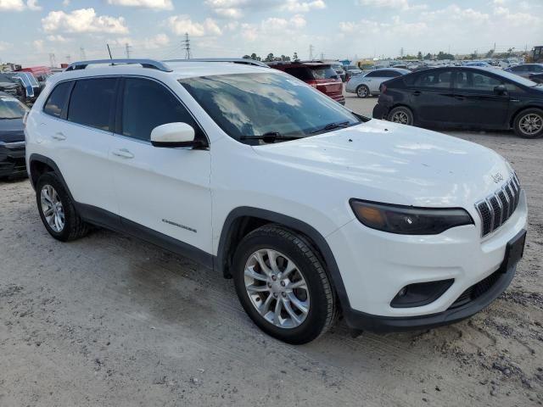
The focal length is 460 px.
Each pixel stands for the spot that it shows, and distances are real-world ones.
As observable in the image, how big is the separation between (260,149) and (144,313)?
5.18 feet

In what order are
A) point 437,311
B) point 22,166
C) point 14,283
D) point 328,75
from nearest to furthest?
point 437,311 < point 14,283 < point 22,166 < point 328,75

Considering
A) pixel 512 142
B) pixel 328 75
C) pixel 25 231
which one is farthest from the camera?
pixel 328 75

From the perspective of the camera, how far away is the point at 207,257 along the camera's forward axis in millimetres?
3307

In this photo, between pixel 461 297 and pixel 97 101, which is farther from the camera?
pixel 97 101

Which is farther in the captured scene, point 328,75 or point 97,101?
point 328,75

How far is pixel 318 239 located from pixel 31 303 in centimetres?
253

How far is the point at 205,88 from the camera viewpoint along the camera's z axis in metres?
3.47

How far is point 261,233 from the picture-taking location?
2.89 m

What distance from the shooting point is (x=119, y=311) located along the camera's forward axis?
3533 millimetres

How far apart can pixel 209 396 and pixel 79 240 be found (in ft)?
9.90

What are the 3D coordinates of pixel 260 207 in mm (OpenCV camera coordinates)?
(-71, 24, 2832)

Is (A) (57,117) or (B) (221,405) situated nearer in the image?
(B) (221,405)

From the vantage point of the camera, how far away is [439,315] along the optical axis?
2.52 meters

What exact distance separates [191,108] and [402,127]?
1777 millimetres

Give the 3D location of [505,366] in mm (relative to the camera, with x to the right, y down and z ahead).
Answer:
(1399, 977, 2744)

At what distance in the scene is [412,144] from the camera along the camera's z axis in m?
3.23

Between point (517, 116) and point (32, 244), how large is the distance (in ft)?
31.3

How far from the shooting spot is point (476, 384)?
8.59 ft

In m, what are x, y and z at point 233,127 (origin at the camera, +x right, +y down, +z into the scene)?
(-0.26, -0.53, 3.20)

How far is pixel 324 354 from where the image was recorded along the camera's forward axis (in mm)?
2949

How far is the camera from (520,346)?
9.57ft

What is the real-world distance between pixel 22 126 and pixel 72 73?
435 centimetres
